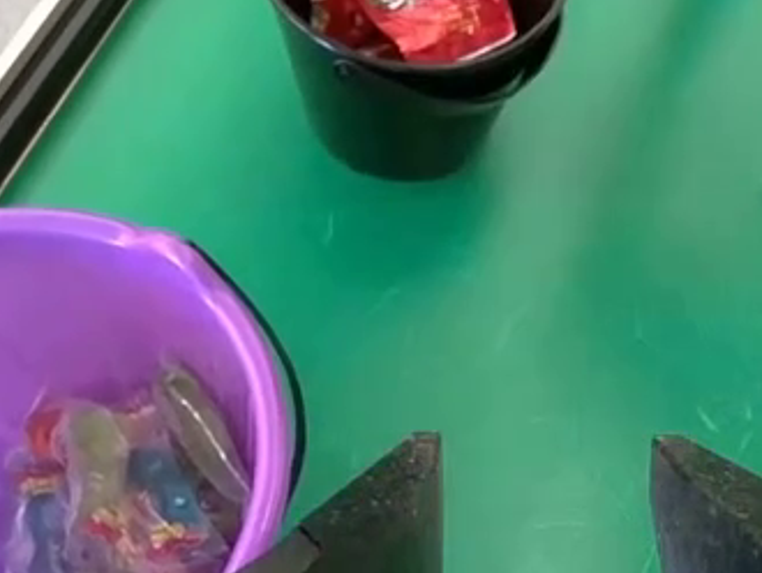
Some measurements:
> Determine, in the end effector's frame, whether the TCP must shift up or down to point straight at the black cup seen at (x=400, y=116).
up
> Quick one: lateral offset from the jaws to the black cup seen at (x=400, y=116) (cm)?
4.9 cm to the left
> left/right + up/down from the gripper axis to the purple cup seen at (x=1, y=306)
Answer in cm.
18.5 cm to the left / 2.6 cm down
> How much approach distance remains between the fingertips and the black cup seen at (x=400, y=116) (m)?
0.263 m
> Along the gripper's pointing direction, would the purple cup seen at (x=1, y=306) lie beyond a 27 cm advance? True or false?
false
